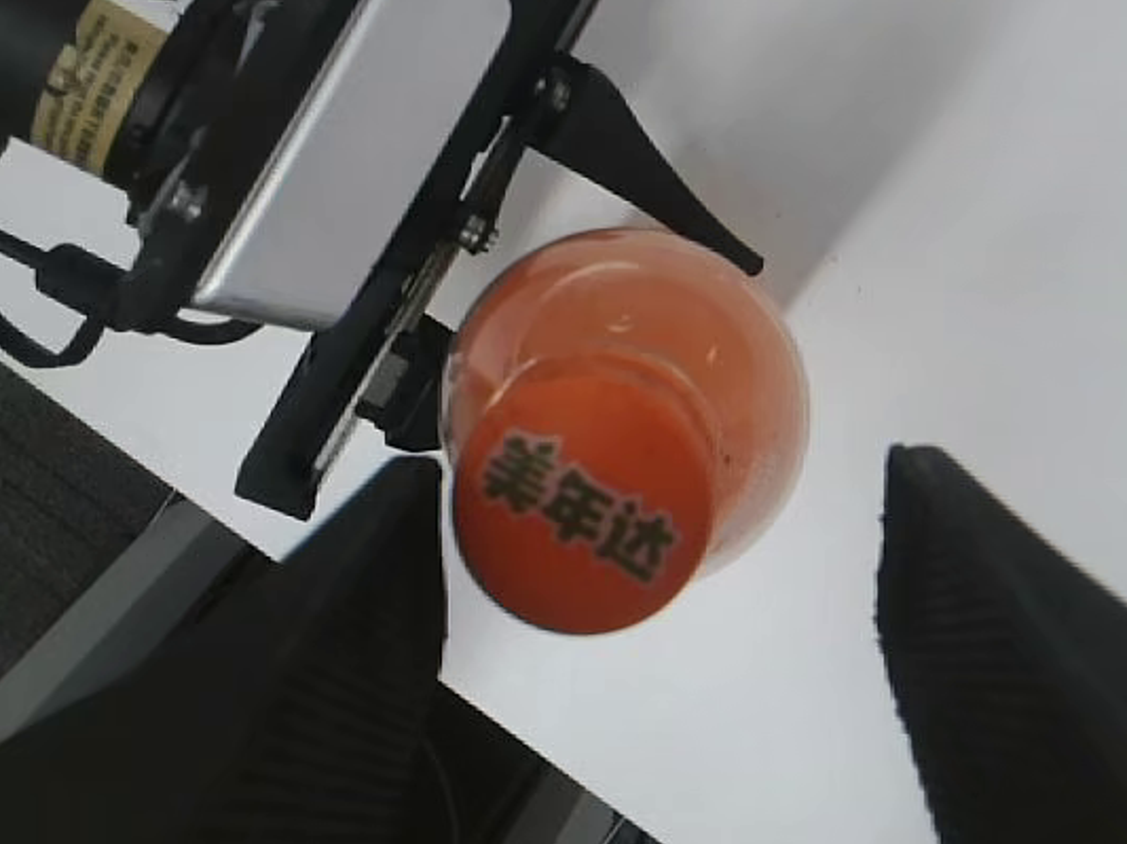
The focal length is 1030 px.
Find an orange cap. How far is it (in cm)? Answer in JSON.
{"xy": [580, 496], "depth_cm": 10.7}
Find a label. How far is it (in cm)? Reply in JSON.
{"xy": [125, 26], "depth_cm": 21.0}
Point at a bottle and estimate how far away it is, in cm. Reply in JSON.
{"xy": [626, 394], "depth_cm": 10.8}
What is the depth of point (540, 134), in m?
0.249
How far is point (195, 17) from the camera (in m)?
0.216
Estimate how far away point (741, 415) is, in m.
0.140
